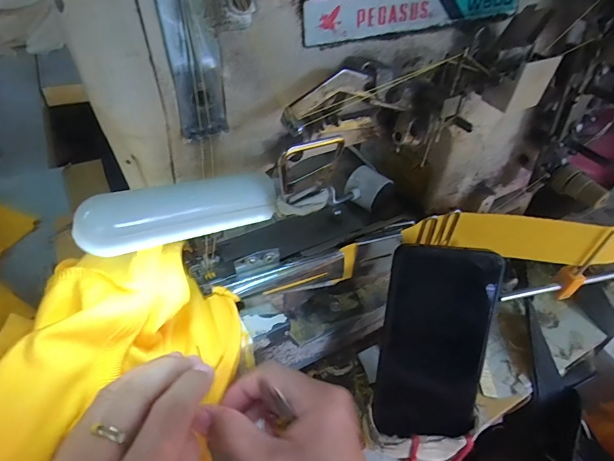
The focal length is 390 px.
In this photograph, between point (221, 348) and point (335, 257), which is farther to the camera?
point (335, 257)

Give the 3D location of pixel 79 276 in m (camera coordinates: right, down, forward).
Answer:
(-0.127, 0.026, 0.220)

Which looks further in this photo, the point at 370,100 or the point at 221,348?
the point at 221,348

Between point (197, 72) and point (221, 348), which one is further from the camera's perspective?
point (221, 348)

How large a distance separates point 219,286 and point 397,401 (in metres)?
0.171

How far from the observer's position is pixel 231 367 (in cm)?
25.7

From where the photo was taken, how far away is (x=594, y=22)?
24.0 cm

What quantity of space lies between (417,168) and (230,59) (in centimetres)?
23.4

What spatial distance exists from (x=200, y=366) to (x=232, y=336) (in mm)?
50

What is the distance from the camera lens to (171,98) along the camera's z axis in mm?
159

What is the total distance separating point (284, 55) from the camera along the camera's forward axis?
0.174 m

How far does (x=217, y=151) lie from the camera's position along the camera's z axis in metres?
0.191

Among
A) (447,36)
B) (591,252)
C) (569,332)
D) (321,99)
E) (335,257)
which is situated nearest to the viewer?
(321,99)

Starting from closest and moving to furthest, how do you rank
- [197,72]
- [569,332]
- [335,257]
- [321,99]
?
[197,72] → [321,99] → [335,257] → [569,332]

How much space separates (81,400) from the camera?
0.203 metres

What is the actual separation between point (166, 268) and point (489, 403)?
308 mm

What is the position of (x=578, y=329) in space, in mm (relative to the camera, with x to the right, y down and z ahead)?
(293, 107, 425)

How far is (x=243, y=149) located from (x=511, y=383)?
34.1cm

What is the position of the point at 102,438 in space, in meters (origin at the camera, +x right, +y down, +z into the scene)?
(-0.087, 0.088, 0.168)

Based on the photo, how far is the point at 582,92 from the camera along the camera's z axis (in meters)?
0.281

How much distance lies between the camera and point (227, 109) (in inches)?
6.91

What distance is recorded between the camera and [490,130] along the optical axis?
1.012ft
